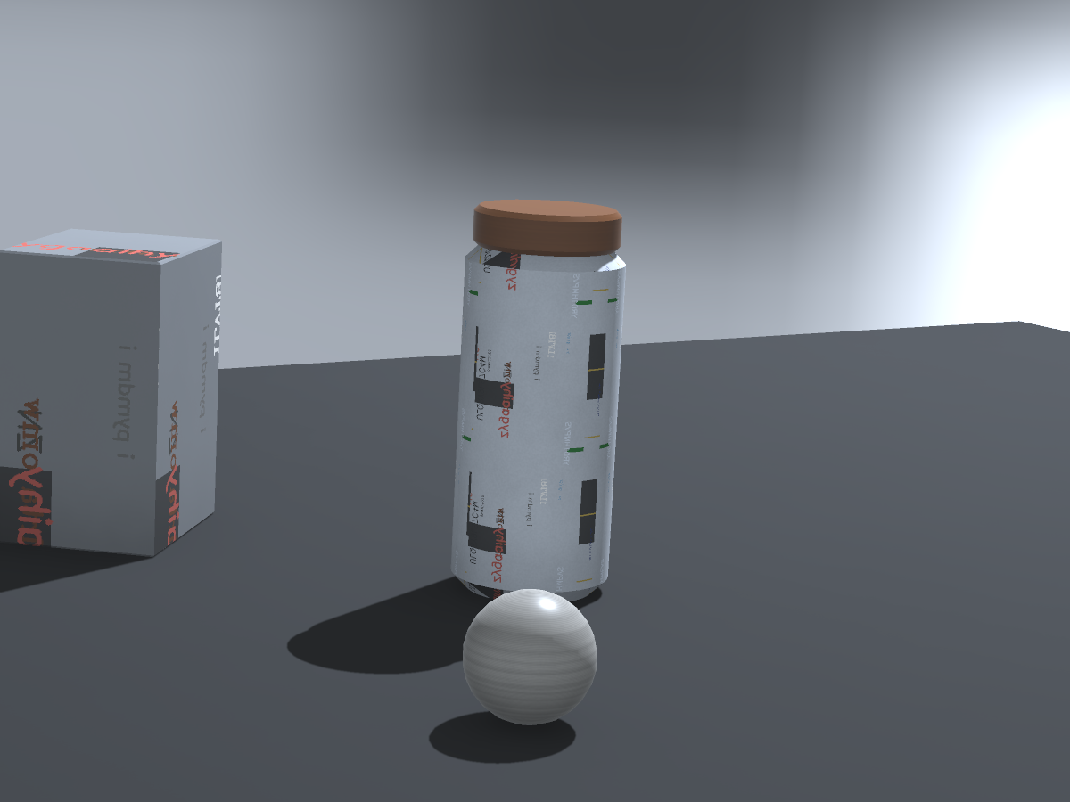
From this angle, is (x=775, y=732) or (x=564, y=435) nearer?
(x=775, y=732)

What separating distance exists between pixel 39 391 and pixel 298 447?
23.5cm

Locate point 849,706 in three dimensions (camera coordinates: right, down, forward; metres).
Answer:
(0.104, 0.101, 0.827)

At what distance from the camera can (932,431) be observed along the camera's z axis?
1.31m

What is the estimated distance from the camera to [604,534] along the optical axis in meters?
0.94

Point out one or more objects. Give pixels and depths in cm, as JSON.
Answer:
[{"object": "ball", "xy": [530, 657], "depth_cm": 76.8}]

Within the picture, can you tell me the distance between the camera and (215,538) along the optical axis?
1005 mm

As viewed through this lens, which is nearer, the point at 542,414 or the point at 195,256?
the point at 542,414

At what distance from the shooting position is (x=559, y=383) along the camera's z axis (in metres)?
0.91

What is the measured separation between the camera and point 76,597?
35.79 inches

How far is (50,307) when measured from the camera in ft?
3.15

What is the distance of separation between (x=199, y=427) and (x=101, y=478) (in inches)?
2.38

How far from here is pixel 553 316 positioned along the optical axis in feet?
2.98

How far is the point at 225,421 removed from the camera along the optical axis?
123.9 cm

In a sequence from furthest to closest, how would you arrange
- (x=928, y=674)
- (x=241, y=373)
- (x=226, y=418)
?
(x=241, y=373)
(x=226, y=418)
(x=928, y=674)

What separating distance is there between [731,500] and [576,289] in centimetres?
24.4

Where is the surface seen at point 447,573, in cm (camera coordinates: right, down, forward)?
(-3.4, 6.7, 97.0)

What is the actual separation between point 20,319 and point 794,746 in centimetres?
36.2
